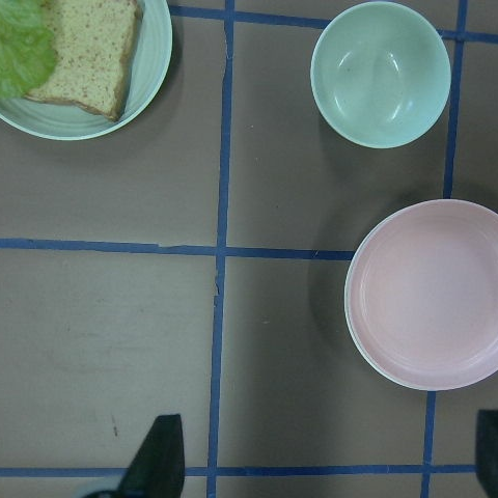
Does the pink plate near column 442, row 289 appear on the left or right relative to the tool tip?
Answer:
right
